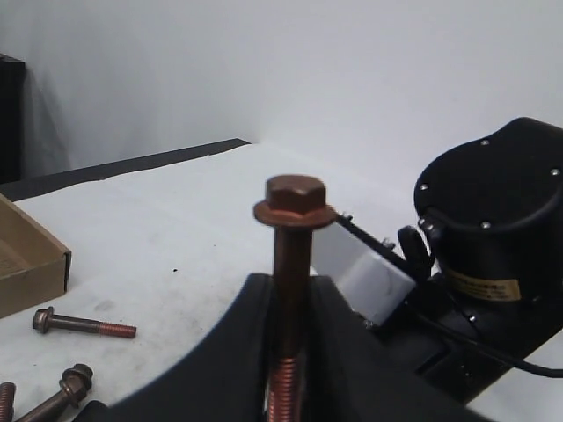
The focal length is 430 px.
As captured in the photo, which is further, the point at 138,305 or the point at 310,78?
the point at 310,78

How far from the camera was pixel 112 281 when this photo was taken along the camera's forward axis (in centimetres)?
40.2

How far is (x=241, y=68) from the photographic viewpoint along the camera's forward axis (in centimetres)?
87.8

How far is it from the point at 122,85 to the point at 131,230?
0.682 metres

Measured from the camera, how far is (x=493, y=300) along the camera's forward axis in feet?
0.662

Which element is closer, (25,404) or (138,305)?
(25,404)

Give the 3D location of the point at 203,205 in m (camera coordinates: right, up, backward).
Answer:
(-0.107, -0.018, -0.589)

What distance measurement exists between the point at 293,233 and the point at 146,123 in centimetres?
103.6

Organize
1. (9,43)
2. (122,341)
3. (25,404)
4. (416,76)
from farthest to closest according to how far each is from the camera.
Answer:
(9,43), (416,76), (122,341), (25,404)

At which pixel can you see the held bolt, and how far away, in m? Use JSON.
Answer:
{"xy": [294, 215], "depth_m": 0.096}

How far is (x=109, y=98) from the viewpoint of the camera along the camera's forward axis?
3.619 ft

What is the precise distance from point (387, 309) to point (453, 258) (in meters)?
0.042

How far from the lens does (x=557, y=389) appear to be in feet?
1.213

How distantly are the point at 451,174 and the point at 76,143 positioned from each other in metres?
1.215

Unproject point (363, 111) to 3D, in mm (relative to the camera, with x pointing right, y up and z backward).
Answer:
(146, 145, -776)

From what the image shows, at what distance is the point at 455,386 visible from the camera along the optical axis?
0.199 m

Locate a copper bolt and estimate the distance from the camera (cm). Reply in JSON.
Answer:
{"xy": [291, 255], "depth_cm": 10.0}

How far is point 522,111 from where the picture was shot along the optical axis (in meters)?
0.646

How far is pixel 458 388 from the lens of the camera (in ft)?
0.656
